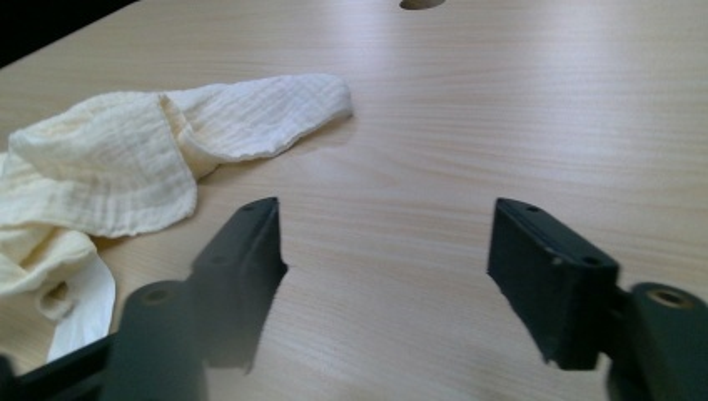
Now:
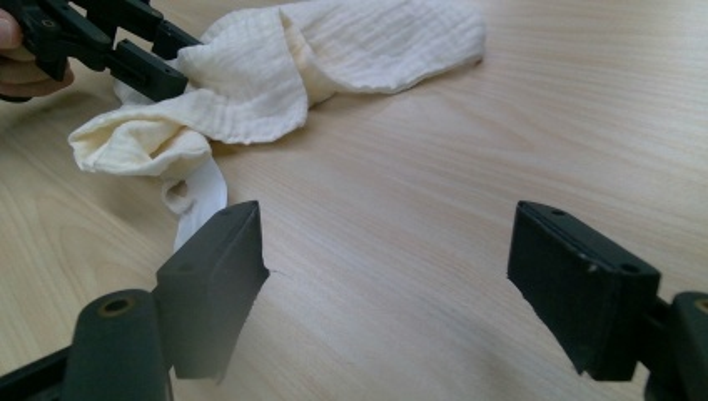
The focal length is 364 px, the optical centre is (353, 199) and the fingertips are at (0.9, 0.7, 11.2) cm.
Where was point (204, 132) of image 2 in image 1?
[85, 230]
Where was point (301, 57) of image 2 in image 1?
[180, 134]
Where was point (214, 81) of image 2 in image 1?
[89, 169]
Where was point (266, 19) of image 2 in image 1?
[149, 109]
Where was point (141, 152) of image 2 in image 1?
[13, 268]
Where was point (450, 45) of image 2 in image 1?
[317, 106]
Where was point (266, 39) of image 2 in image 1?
[151, 133]
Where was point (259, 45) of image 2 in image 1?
[144, 139]
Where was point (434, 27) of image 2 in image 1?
[303, 94]
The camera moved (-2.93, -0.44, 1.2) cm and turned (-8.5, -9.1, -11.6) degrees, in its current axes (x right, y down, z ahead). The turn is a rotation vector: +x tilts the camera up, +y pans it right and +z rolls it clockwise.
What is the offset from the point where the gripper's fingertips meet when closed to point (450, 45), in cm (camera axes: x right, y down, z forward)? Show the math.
Same point in image 1: (317, 106)
Lens distortion: small
Without the rotation = (317, 106) rotated by (8.5, 9.1, 11.6) degrees = (400, 46)
Parallax in x = 400 - 450 = -50 px
Pixels from centre = 400 - 353 = 47 px
Depth = (focal length * move right - pixels from centre * move ahead) / parallax = (364 * (-2.93) - 47 * 1.2) / (-50) = (-1066.52 - 56.4) / (-50) = -1122.92 / (-50) = 22.5 cm
Right of the camera = (x - centre x) * depth / focal length = (450 - 353) * 22.5 / 364 = 6.0 cm
Down from the camera = (y - centre y) * depth / focal length = (45 - 199) * 22.5 / 364 = -9.5 cm
Offset = (right, down, depth) - fingertips = (6.0, -9.5, 22.5) - (0.9, 0.7, 11.2) = (5.1, -10.2, 11.3) cm
Between the fingers? no
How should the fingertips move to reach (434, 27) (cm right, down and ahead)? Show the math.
Same point in image 1: (303, 94)
Lens distortion: small
Without the rotation = (303, 94) rotated by (8.5, 9.1, 11.6) degrees = (389, 31)
Parallax in x = 389 - 434 = -45 px
Pixels from centre = 389 - 353 = 36 px
Depth = (focal length * move right - pixels from centre * move ahead) / parallax = (364 * (-2.93) - 36 * 1.2) / (-45) = (-1066.52 - 43.2) / (-45) = -1109.72 / (-45) = 24.7 cm
Right of the camera ≈ 5.6 cm
Down from the camera ≈ -11.8 cm
Offset = (right, down, depth) - fingertips = (5.6, -11.8, 24.7) - (0.9, 0.7, 11.2) = (4.7, -12.5, 13.5) cm
Between the fingers? no
